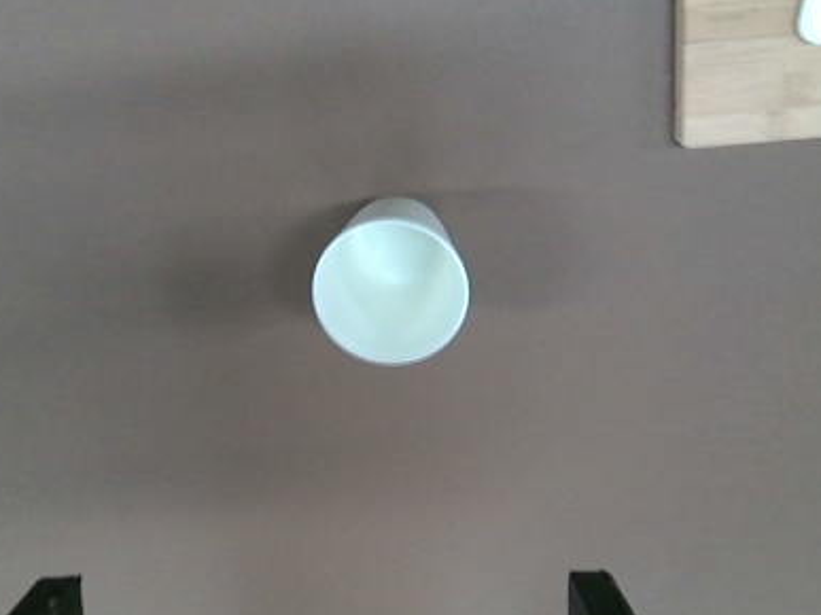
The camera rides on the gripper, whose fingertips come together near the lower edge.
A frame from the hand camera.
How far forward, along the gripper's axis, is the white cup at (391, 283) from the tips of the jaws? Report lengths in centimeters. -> around 30.8 centimetres
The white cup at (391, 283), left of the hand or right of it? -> right
